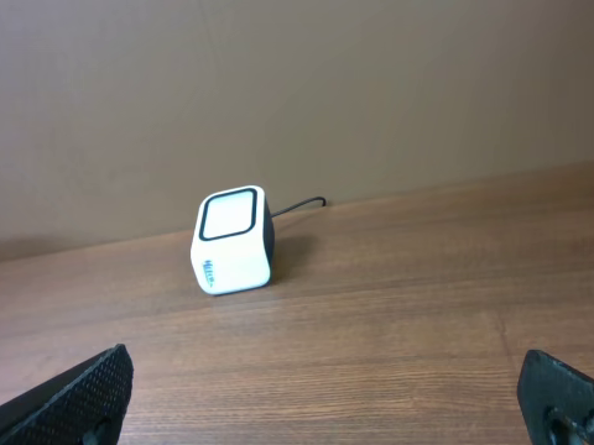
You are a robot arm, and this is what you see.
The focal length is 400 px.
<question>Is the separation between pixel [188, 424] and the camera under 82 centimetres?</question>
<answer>Yes</answer>
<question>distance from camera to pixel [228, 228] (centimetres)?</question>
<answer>49.1</answer>
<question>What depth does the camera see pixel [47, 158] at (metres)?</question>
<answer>0.692</answer>
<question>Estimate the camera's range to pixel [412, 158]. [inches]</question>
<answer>23.0</answer>
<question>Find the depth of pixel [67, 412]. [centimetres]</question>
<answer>7.5</answer>
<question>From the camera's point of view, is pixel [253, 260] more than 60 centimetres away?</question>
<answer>No</answer>
